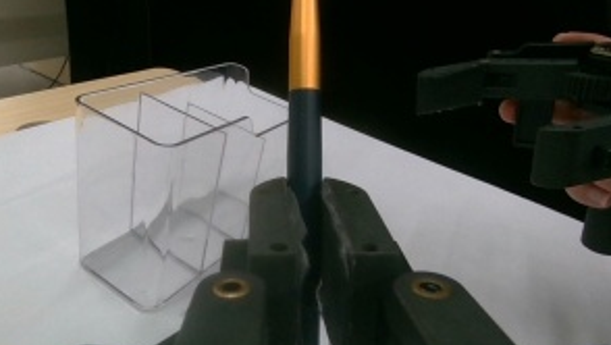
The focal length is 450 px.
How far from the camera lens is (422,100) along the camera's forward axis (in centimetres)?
26.6

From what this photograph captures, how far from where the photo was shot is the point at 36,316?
0.209 meters

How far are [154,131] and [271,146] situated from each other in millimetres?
69

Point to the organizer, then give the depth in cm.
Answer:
(165, 179), 19.4 cm

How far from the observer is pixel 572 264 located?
1.261ft

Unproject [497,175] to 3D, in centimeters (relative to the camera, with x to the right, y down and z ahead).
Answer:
(36.7, 0.7, 90.8)

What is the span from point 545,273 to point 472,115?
58.5 centimetres

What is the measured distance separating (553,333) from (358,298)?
29.8cm

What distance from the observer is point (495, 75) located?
25.7 cm

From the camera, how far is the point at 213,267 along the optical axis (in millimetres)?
274

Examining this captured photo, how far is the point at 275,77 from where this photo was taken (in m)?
1.149

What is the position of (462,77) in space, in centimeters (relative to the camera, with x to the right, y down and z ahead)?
(8.6, -5.3, 26.3)

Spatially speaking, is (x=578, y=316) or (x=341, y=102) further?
(x=341, y=102)

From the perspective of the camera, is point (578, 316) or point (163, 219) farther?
point (578, 316)

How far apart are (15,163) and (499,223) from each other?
402mm

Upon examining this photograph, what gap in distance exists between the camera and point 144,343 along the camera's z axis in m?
0.214

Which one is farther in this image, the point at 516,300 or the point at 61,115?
the point at 61,115

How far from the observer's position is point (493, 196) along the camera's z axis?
462mm
